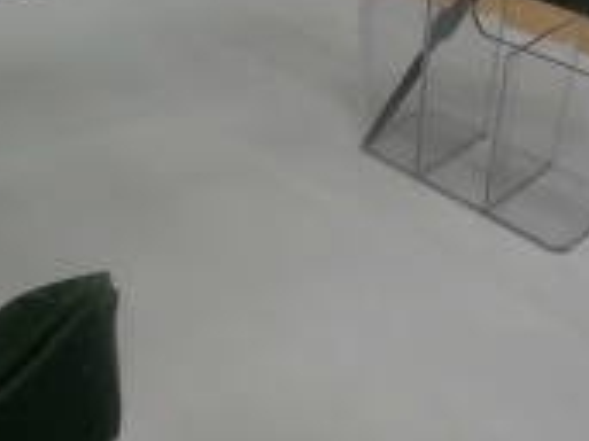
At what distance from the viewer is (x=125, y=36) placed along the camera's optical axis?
0.510m

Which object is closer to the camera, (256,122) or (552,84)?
(552,84)

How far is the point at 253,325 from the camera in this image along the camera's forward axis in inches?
11.86

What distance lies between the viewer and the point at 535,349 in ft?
0.931

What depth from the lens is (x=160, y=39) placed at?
0.506 metres

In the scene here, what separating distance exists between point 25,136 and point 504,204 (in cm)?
25.7

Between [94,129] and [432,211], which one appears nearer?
[432,211]

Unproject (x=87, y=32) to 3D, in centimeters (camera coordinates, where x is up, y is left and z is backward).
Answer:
(12.3, 13.6, -51.8)

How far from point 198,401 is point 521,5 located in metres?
0.227

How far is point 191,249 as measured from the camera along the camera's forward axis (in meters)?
0.340

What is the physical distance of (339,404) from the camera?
0.879 ft

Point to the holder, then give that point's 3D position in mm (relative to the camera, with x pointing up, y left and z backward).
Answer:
[511, 91], at (52, -89, -304)

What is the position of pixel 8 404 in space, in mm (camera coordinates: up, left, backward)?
(-17, 26, -69)

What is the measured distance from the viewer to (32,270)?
0.333 metres

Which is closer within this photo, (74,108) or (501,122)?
(501,122)

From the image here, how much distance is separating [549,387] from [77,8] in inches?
16.79

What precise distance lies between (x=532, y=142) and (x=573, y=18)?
0.062 m

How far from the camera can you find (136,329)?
30.2 centimetres
